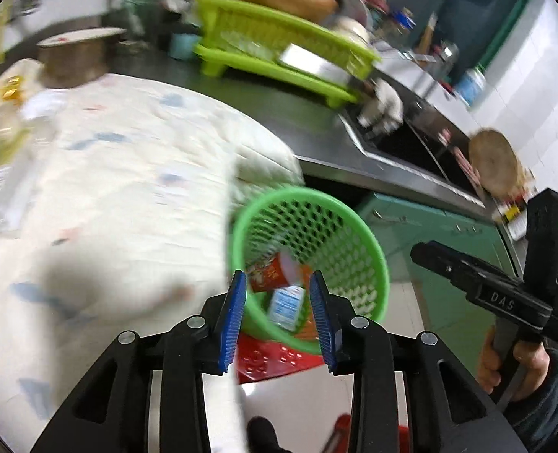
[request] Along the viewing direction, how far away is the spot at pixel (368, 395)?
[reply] 4.7cm
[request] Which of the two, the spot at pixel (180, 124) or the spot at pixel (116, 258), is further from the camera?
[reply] the spot at pixel (180, 124)
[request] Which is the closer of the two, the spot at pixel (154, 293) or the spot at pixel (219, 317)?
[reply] the spot at pixel (219, 317)
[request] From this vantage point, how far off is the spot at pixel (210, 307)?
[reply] 9.1cm
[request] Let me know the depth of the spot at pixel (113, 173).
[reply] 20.4cm
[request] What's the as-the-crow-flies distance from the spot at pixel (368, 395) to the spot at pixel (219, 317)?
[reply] 6.0cm
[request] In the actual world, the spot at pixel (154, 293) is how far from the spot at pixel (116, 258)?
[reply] 4.7cm
